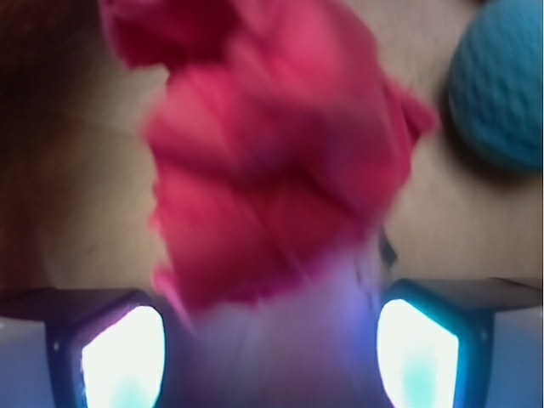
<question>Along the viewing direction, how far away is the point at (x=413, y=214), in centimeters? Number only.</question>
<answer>7.7</answer>
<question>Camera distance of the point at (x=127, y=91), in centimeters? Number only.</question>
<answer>8.7</answer>
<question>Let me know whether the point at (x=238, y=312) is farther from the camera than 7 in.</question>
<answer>No</answer>
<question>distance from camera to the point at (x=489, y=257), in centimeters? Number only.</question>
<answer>7.4</answer>
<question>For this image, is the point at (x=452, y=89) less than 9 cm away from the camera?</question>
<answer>Yes</answer>
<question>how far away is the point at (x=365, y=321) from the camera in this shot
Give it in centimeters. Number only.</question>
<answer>7.5</answer>
